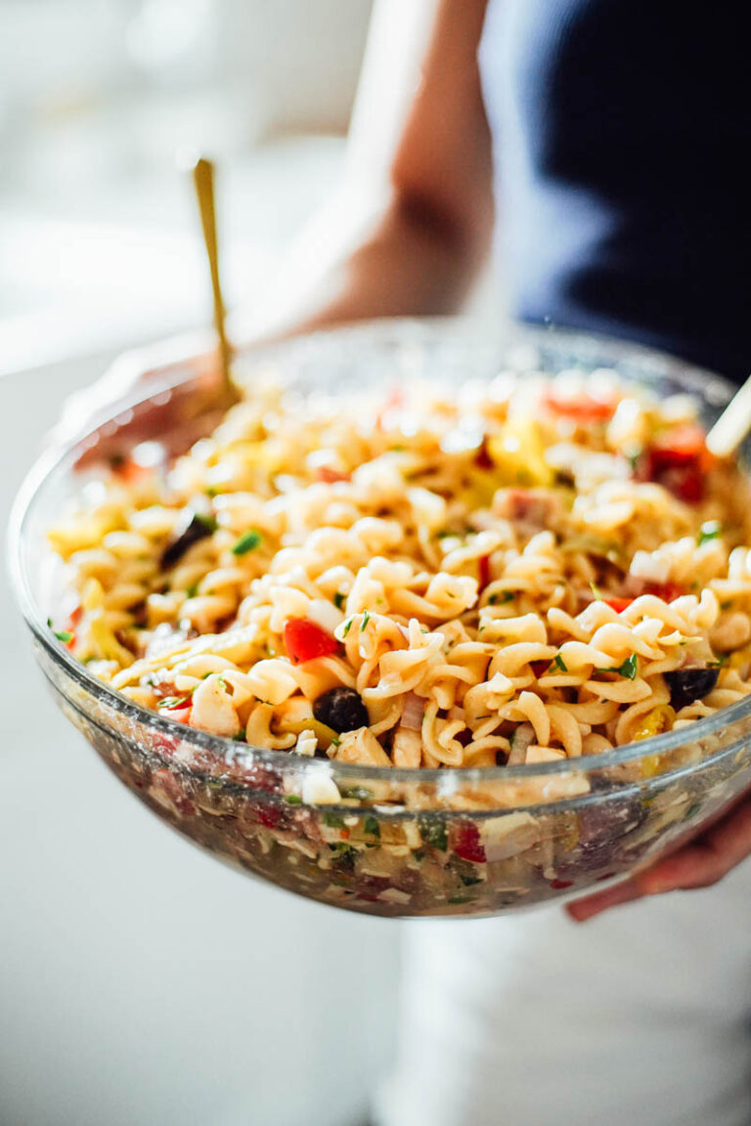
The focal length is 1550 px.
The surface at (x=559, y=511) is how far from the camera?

0.60 meters.

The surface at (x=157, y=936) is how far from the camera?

0.79 meters.

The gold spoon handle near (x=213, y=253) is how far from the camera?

0.64 meters.

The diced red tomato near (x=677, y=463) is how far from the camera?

0.64 meters.

